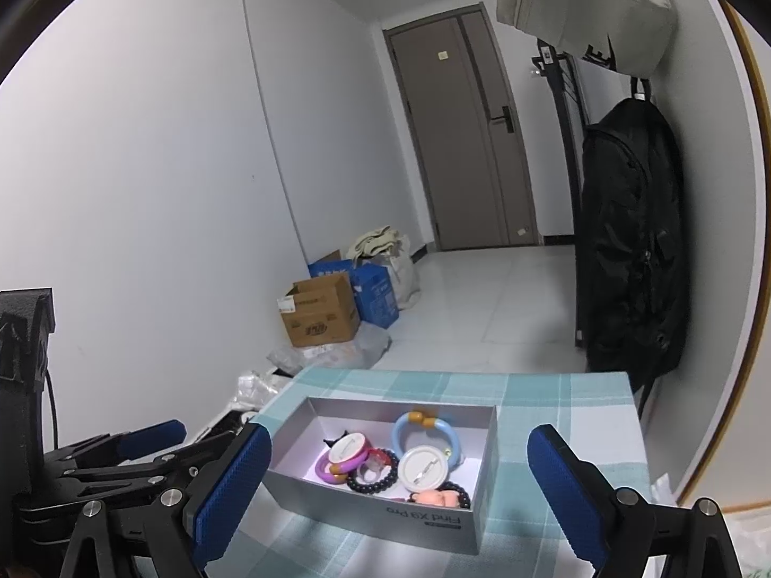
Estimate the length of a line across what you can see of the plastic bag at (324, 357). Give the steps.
Actual span: about 45.0 cm
Edge pixels: (282, 370), (390, 338)
Span in pixels = sqrt((390 - 282)^2 + (370 - 338)^2) = 113 px
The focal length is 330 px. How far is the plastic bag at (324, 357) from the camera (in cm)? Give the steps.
Depth = focal length * actual span / span in pixels = 330 * 45.0 / 113 = 131.4 cm
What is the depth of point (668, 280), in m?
0.32
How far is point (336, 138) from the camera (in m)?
1.57
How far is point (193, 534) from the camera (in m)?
0.05
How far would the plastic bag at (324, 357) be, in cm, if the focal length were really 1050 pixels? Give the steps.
Depth = focal length * actual span / span in pixels = 1050 * 45.0 / 113 = 418.1 cm
